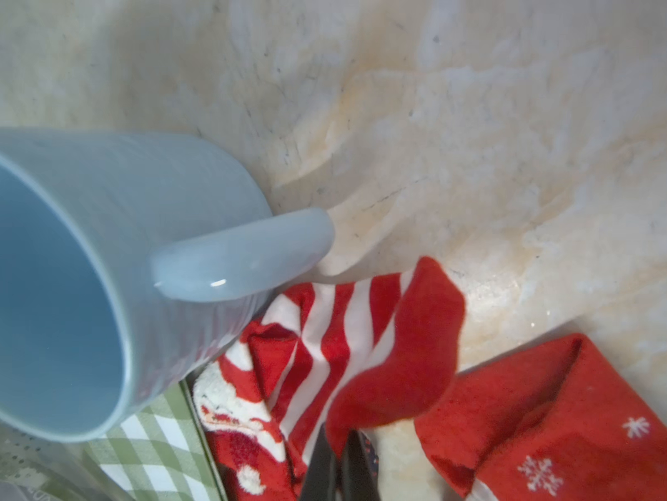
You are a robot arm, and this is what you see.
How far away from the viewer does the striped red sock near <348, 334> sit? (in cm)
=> 12.9 cm.
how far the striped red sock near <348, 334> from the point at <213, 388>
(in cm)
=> About 9.0 cm, straight-line.
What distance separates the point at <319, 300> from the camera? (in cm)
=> Its depth is about 13.8 cm.
